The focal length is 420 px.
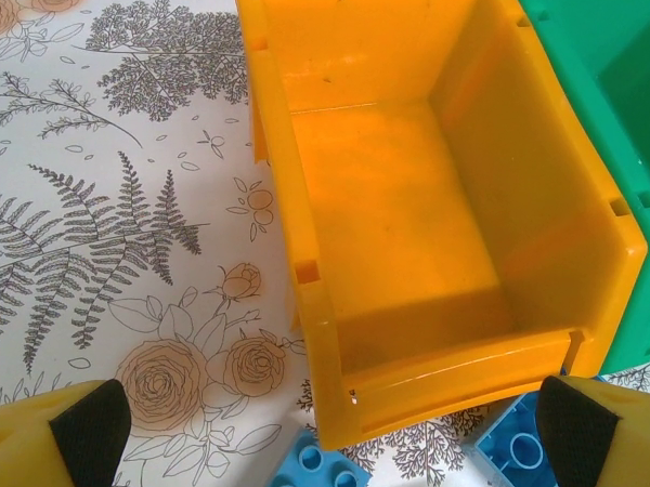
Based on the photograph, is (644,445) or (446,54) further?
(446,54)

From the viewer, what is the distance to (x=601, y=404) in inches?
2.92

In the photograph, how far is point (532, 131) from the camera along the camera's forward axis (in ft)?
0.600

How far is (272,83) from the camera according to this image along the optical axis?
0.151m

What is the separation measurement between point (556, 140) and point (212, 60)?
190 mm

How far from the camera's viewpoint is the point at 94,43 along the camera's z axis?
0.796 feet

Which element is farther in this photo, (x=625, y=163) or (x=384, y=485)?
(x=384, y=485)

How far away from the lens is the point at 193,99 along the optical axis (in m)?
0.237

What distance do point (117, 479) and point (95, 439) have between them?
10.9 centimetres

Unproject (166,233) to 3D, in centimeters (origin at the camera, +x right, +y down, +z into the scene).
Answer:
(-7.8, -0.5, 20.7)

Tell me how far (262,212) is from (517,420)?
0.494 feet

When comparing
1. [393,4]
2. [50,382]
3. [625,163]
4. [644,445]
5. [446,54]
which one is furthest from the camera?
[446,54]

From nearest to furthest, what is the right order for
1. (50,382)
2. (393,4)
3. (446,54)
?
(50,382), (393,4), (446,54)

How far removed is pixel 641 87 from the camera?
255 mm

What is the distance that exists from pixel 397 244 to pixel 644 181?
0.344 feet

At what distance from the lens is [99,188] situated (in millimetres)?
211

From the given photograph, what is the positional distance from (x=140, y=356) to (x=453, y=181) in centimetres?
18.2

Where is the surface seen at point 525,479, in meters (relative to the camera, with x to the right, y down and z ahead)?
(0.082, 0.097, 0.171)

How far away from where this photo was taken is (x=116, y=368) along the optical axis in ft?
0.599

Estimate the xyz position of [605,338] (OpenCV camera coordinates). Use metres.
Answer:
(0.111, 0.038, 0.166)

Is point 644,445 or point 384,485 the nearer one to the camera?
point 644,445

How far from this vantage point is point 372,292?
207 mm

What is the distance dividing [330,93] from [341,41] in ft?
0.101
